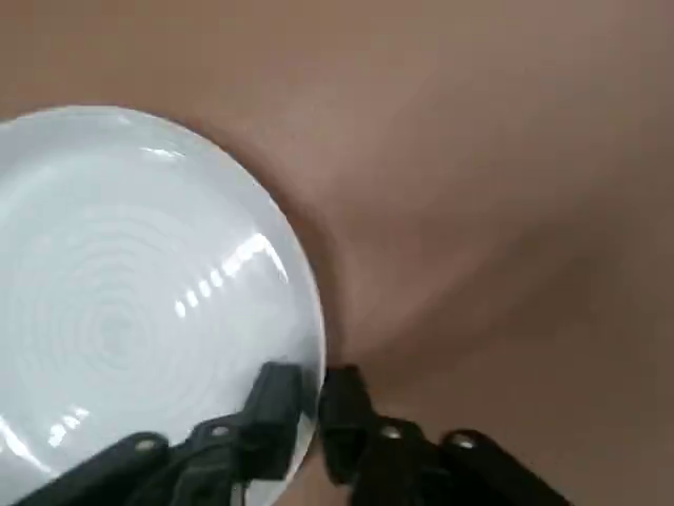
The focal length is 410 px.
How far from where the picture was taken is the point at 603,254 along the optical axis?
0.15 metres

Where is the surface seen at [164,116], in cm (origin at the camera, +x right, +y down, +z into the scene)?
(-7.2, -5.8, 16.7)

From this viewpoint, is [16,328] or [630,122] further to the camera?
[16,328]

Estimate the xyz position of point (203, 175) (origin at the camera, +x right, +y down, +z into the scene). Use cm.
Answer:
(-5.3, -3.2, 15.8)

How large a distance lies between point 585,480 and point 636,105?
0.465 feet

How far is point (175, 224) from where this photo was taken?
16.3cm

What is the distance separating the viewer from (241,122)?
16.3cm

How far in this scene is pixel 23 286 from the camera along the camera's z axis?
0.18m

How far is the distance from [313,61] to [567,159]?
10.2 cm

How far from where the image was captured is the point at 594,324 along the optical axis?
0.498 ft

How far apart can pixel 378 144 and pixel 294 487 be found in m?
0.14

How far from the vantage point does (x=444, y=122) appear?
6.00 inches

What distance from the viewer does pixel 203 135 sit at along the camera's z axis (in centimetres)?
16.4

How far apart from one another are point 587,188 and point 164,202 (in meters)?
0.16

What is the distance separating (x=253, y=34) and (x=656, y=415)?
213mm

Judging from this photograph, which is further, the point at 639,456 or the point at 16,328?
the point at 16,328

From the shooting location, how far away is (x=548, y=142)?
0.15 meters

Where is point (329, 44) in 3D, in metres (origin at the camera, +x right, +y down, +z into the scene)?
(-0.004, -0.082, 0.156)

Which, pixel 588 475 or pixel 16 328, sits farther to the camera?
pixel 16 328

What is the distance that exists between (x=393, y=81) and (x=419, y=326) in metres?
0.10

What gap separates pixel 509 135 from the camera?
5.90 inches
